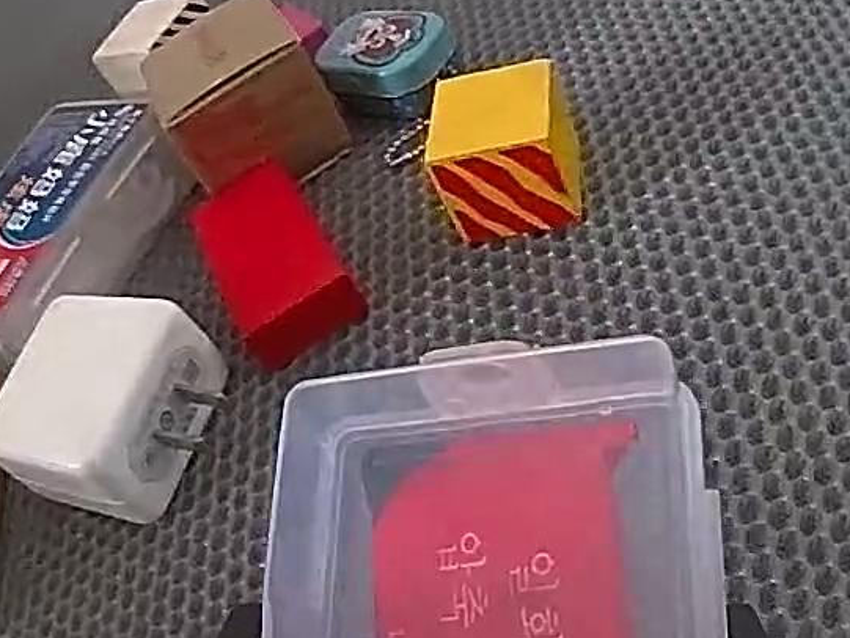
Sweeping your gaze down the frame from its upper edge, which would you notice first, the red block near 275,264 or the white plug?

the red block

If I poke the red block near 275,264 on its left side, will it slide toward the centre of the photo?

yes

Suppose the planner flips the frame vertically. Which side, right or left, holds the white plug?

left

If the image were flipped so that up becomes down, which side of the white plug would the red block near 275,264 be on, left or right?

right

